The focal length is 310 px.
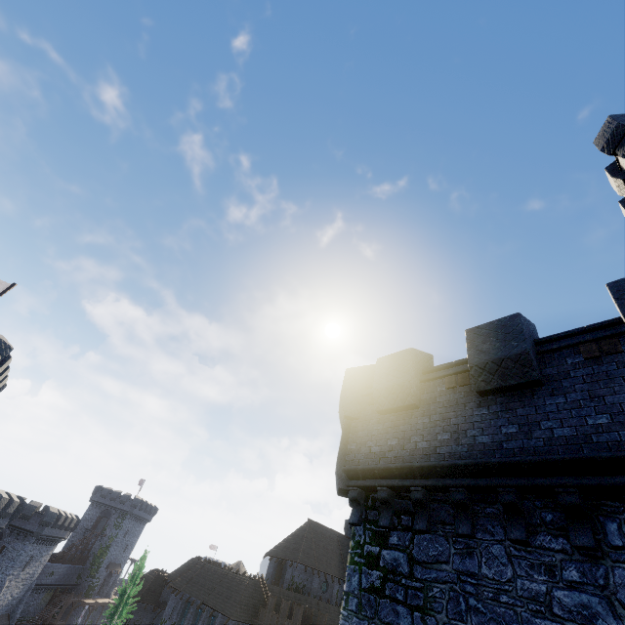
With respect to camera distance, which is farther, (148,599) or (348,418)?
(148,599)

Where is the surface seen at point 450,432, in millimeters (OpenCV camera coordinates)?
(3365, 2913, 7609)

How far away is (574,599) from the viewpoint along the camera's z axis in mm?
4969

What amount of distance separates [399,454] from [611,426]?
4.39 meters

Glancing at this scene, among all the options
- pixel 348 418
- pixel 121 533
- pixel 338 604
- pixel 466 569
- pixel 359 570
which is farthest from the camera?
pixel 121 533

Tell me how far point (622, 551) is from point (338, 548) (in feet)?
171

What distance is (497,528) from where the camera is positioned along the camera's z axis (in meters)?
6.21

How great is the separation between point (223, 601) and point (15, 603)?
37238mm

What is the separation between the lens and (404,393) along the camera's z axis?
29.1 ft

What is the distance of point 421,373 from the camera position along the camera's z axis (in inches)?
370

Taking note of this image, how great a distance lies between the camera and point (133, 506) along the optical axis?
227 feet

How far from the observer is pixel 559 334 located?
23.6 feet

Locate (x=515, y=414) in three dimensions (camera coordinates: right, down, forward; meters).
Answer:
(4.41, 2.22, 6.80)

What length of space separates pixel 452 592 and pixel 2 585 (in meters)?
63.0

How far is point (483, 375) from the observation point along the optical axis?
7449 mm

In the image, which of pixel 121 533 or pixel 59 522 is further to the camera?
pixel 121 533

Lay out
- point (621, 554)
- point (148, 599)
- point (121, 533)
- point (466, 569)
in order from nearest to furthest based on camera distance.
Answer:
point (621, 554) → point (466, 569) → point (148, 599) → point (121, 533)

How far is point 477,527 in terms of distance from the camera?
6.46 metres

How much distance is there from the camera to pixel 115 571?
2616 inches

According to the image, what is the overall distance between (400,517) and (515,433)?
11.4 feet

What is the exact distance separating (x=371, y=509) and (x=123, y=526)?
8367cm

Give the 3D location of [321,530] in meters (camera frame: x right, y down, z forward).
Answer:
(1.38, 32.54, 46.59)

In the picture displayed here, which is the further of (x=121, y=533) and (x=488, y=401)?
(x=121, y=533)
